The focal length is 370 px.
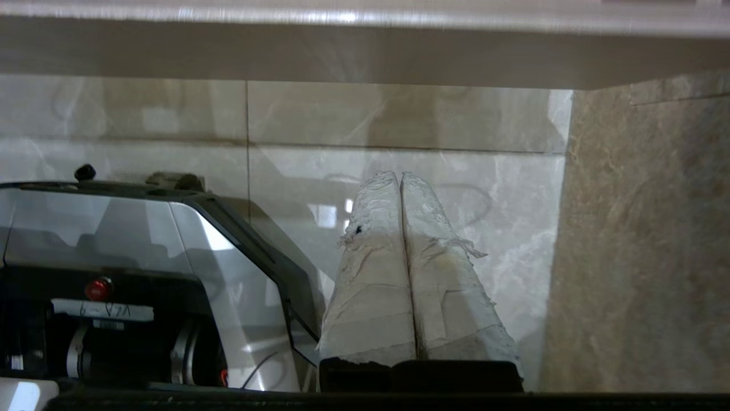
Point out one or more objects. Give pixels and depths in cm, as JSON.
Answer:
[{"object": "brown marble wall", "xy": [644, 240], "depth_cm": 47.6}]

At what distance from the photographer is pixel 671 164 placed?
17.23 inches

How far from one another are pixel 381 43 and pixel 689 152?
15.54 inches

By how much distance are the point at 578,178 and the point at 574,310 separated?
22.4 cm

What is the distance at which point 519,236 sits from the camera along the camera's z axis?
0.68 meters

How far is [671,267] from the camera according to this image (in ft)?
1.43

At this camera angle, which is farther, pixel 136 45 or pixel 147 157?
pixel 147 157

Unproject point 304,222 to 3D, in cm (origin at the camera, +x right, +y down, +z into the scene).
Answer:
(-11.0, 2.6, 66.9)

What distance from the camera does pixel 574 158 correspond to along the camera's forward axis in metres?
0.62

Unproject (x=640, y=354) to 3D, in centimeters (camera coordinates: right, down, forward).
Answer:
(36.1, 19.2, 48.1)

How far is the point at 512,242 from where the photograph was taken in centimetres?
68.3

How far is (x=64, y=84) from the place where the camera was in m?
0.63

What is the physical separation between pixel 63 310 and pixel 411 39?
535 millimetres

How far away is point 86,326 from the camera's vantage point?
500mm

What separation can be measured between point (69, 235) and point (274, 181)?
29.7cm

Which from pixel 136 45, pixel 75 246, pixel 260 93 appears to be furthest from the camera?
pixel 260 93

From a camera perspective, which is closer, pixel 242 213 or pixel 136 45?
pixel 136 45

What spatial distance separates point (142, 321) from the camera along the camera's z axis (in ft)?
1.57
